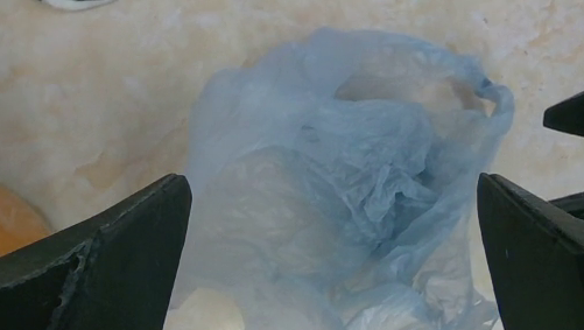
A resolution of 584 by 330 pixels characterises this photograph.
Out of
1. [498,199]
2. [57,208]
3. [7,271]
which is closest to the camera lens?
[7,271]

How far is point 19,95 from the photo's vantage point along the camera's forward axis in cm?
43.4

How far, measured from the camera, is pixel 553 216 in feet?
0.358

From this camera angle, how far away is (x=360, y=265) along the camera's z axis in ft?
1.446

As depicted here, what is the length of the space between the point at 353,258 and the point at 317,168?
8.7 centimetres

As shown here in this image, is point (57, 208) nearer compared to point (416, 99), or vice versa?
point (57, 208)

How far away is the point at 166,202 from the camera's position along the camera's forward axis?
0.134 meters

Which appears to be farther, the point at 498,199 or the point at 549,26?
the point at 549,26

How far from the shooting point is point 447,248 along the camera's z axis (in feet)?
1.451

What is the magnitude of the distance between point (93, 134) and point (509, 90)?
406mm

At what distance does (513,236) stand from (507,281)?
0.013 metres

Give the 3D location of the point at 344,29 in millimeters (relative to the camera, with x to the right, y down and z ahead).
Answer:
(52, -134, 487)

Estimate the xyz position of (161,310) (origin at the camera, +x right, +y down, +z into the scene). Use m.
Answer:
(-0.033, 0.037, 0.134)

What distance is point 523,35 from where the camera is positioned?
51.8 cm

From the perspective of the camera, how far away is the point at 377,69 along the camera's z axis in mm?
487

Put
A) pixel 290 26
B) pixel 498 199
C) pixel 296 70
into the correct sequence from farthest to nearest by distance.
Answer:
pixel 290 26 → pixel 296 70 → pixel 498 199

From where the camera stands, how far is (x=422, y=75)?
0.494m

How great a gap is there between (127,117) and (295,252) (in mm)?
187

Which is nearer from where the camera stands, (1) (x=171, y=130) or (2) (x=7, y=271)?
(2) (x=7, y=271)

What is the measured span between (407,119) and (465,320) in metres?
0.162

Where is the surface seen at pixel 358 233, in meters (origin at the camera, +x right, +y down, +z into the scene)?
(0.058, 0.059, 0.440)

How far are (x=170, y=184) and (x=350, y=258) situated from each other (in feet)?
1.066

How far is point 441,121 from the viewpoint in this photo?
1.610 ft
